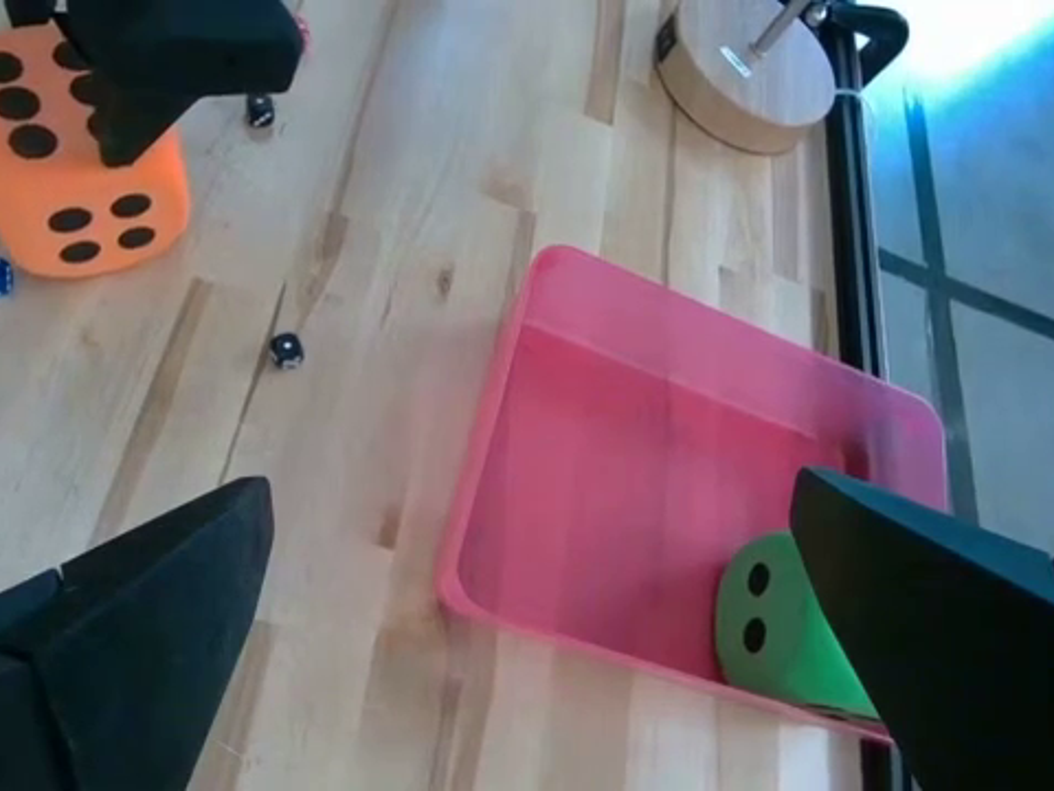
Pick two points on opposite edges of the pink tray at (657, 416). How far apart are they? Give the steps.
Real span ~ 18.9 cm
Edge pixels: (651, 671), (756, 328)
Span in the image = sqrt((756 - 651)**2 + (671 - 328)**2) = 359 px
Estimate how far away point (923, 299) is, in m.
1.880
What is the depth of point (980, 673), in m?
0.073
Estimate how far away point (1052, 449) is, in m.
1.821
